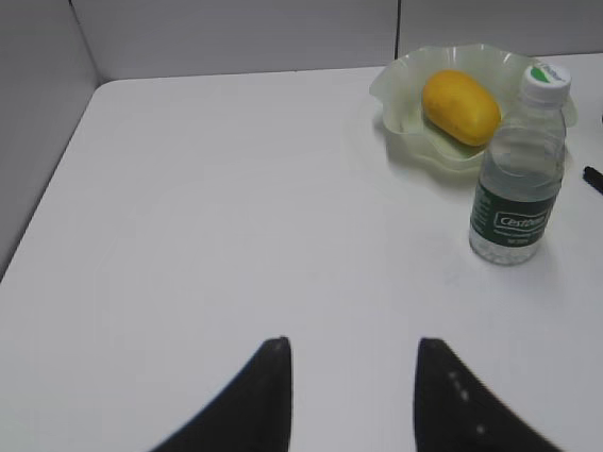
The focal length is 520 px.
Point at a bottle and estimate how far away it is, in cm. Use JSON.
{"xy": [521, 176], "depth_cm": 38.8}
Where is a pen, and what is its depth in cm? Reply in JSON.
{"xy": [593, 178], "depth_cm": 52.5}
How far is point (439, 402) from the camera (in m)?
0.09
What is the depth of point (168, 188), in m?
0.54
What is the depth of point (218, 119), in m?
0.62
